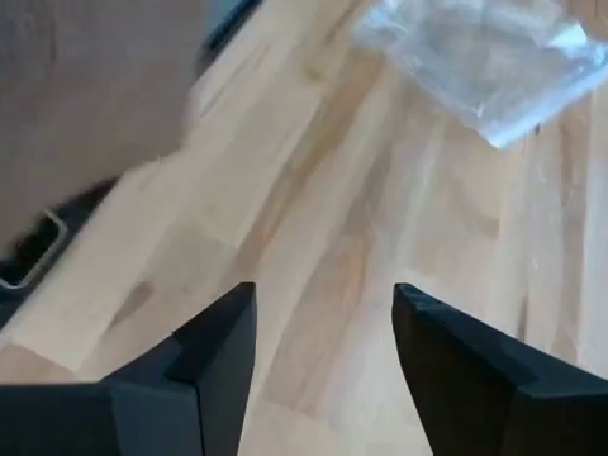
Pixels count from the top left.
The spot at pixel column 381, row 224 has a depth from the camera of 23.7 centimeters.
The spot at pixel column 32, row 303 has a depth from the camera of 21.5 centimeters.
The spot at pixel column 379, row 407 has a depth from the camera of 18.4 centimeters.
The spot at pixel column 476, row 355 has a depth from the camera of 6.8 centimeters.
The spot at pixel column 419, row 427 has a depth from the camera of 18.0 centimeters.
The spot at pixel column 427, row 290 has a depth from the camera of 21.4 centimeters.
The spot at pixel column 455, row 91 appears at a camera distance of 29.5 centimeters.
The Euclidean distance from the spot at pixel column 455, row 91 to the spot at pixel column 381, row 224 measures 12.8 centimeters.
